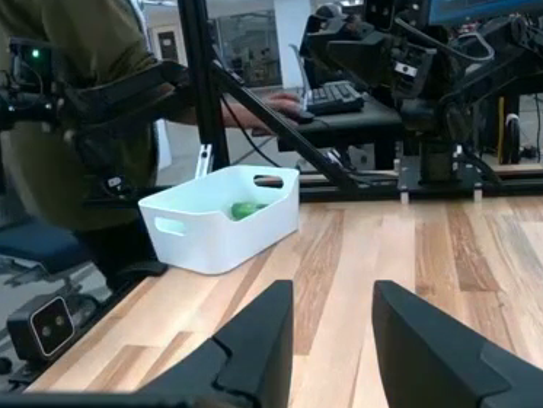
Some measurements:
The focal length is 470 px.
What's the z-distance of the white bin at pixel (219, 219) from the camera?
21.5 in.
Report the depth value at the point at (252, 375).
2.5 in.
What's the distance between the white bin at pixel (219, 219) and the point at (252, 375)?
19.2 in.
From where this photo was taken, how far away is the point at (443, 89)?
26.2 in.
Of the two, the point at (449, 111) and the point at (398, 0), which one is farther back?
The point at (449, 111).
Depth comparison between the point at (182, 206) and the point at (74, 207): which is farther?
The point at (74, 207).
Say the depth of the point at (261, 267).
22.6 in.
